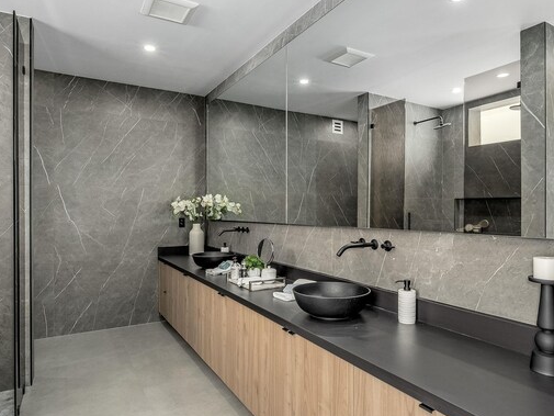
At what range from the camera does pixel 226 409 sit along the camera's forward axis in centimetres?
256

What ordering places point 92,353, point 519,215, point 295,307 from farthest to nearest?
point 92,353
point 295,307
point 519,215

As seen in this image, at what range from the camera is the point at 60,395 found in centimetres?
282

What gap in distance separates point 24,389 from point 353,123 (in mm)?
2978

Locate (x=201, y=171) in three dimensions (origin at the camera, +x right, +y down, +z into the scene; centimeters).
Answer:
(-91, -44, 471)

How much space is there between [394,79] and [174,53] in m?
2.16

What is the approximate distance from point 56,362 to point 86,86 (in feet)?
8.90

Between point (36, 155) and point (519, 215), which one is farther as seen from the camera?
point (36, 155)

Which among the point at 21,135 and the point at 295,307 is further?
the point at 21,135

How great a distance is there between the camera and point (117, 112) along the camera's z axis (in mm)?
4273

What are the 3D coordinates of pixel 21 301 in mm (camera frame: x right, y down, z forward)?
(-1871, 684, 2903)

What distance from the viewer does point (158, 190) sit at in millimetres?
4482

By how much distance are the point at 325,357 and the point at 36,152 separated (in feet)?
12.0

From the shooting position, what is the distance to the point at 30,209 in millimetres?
2932

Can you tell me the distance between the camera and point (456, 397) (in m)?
1.08

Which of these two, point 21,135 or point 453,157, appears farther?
point 21,135

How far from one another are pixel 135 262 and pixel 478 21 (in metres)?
3.97

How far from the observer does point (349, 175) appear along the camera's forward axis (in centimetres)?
238

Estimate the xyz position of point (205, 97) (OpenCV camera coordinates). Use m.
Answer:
(-0.86, -1.35, 4.72)

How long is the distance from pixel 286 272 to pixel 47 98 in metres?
3.02

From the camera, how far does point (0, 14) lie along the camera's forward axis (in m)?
2.70

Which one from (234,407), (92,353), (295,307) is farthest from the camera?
(92,353)

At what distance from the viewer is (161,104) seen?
4.50 meters
